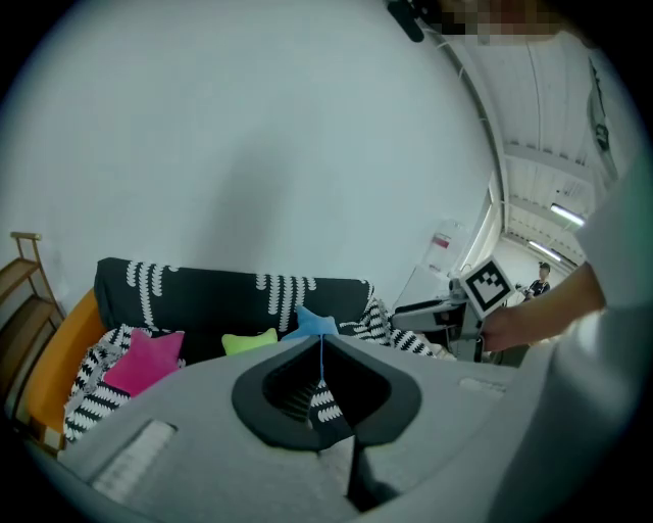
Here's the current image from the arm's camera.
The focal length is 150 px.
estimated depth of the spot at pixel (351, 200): 0.760 metres.
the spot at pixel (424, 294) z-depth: 1.221 metres.
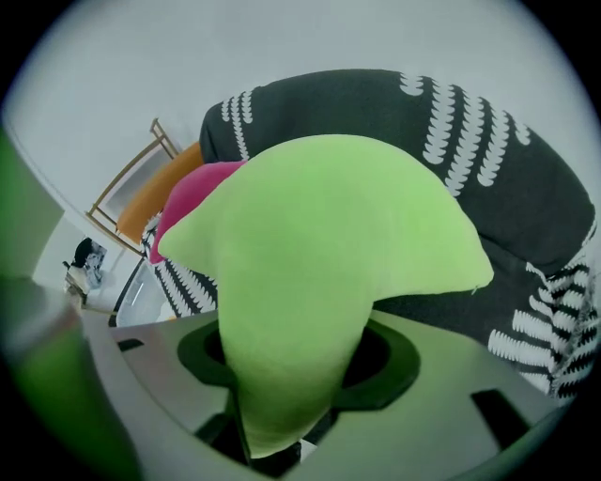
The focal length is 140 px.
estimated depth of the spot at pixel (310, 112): 0.334 metres.
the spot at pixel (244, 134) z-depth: 0.453 metres.
